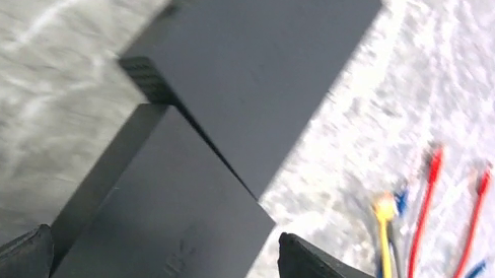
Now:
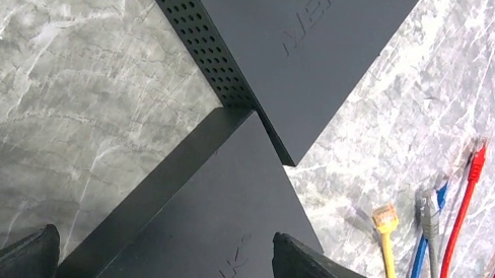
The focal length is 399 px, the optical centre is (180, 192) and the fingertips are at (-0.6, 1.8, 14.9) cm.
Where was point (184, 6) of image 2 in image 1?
[148, 76]
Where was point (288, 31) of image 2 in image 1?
[243, 87]
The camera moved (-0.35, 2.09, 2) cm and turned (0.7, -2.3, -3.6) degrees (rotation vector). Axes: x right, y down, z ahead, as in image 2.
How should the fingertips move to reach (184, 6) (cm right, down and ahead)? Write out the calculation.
Match in image 1: (148, 76)
Lens distortion: small
Without the rotation = (148, 76) rotated by (-0.7, 2.3, 3.6) degrees = (171, 80)
Shift in y = 80 - 6 = 74 px
Pixels from centre = 80 - 192 = -112 px
Depth = (focal length * move down - pixels from centre * move ahead) / shift = (399 * 2.09 - (-112) * 2) / 74 = (833.91 - (-224)) / 74 = 1057.91 / 74 = 14.3 cm
Right of the camera = (x - centre x) * depth / focal length = (184 - 180) * 14.3 / 399 = 0.1 cm
Down from the camera = (y - centre y) * depth / focal length = (6 - 192) * 14.3 / 399 = -6.7 cm
Offset = (right, down, depth) - fingertips = (0.1, -6.7, 14.3) - (-0.6, 1.8, 14.9) = (0.7, -8.5, -0.6) cm
Would closing now pinch that exact spot? no
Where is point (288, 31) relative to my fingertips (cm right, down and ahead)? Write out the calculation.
Match in image 1: (243, 87)
Lens distortion: small
Without the rotation = (243, 87) rotated by (-0.7, 2.3, 3.6) degrees = (266, 96)
Shift in y = 96 - 31 = 65 px
Pixels from centre = 96 - 192 = -96 px
Depth = (focal length * move down - pixels from centre * move ahead) / shift = (399 * 2.09 - (-96) * 2) / 65 = (833.91 - (-192)) / 65 = 1025.91 / 65 = 15.8 cm
Right of the camera = (x - centre x) * depth / focal length = (288 - 180) * 15.8 / 399 = 4.3 cm
Down from the camera = (y - centre y) * depth / focal length = (31 - 192) * 15.8 / 399 = -6.4 cm
Offset = (right, down, depth) - fingertips = (4.3, -6.4, 15.8) - (-0.6, 1.8, 14.9) = (4.9, -8.2, 0.9) cm
Would closing now pinch that exact spot? no
